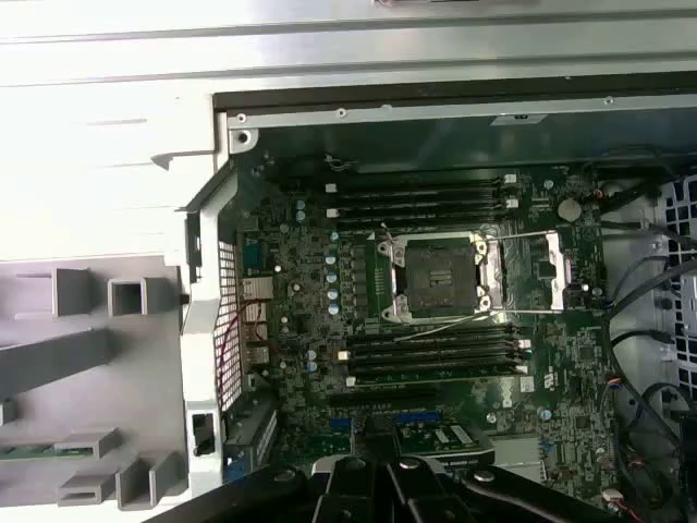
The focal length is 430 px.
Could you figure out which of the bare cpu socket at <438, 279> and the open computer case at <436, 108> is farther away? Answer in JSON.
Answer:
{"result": "bare cpu socket"}
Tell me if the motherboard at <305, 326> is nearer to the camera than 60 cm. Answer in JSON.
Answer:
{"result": true}
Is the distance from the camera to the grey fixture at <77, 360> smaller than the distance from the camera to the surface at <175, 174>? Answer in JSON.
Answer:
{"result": false}
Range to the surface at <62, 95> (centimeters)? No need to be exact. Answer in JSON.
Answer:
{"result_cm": 38}
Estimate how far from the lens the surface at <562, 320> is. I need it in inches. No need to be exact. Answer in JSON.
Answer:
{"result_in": 14}
